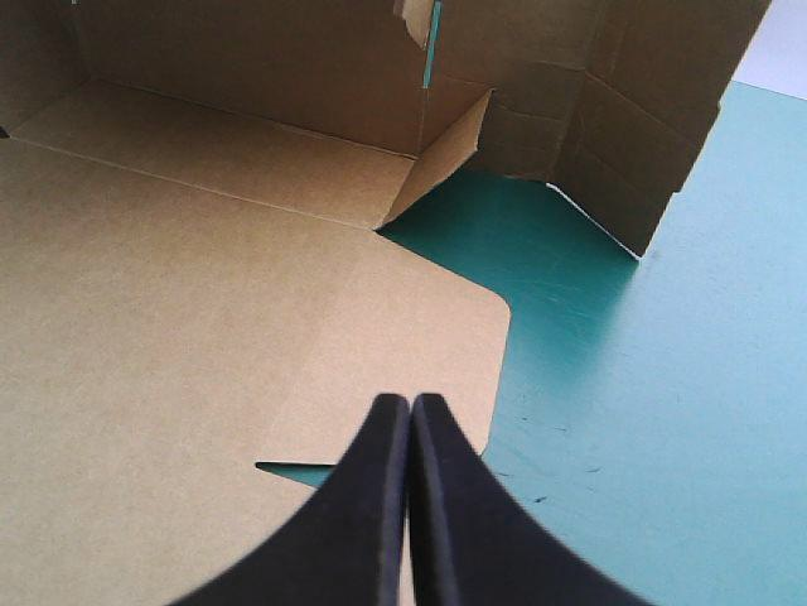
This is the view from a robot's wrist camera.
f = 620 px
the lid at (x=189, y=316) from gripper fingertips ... 25.2 cm
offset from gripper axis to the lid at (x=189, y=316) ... left by 11.9 cm, down by 7.1 cm
